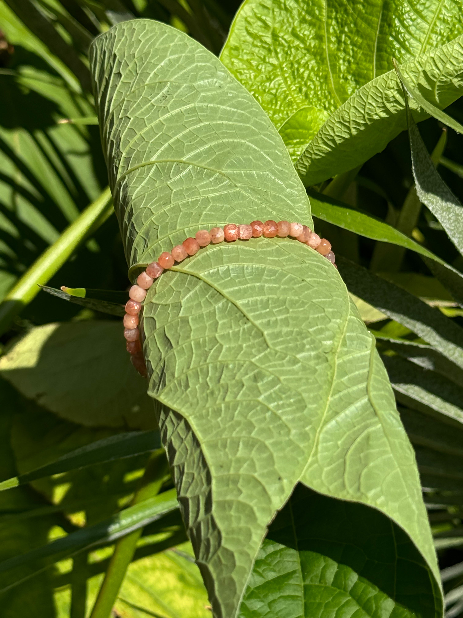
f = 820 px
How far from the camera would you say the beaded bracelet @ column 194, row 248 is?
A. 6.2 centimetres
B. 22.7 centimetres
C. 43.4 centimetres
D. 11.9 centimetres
B
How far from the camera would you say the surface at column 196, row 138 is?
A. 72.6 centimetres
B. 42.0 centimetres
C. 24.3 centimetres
C
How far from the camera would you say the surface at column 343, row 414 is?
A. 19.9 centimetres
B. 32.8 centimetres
A
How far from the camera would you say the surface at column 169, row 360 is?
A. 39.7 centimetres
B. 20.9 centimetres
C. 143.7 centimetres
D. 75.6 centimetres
B
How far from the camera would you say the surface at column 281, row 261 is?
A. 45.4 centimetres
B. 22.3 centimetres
B
